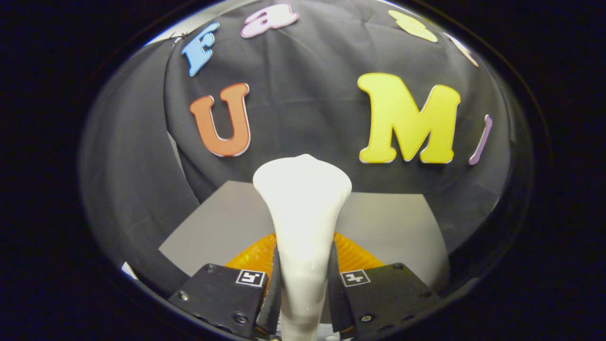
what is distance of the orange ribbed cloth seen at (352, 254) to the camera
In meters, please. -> Roughly 0.096 m from the viewpoint.
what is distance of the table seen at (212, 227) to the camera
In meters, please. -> Roughly 0.216 m from the viewpoint.
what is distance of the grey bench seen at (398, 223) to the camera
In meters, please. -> Roughly 0.204 m from the viewpoint.
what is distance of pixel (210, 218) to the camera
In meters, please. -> Roughly 0.237 m from the viewpoint.
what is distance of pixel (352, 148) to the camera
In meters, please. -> Roughly 0.416 m from the viewpoint.
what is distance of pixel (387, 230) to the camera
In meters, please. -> Roughly 0.195 m from the viewpoint.
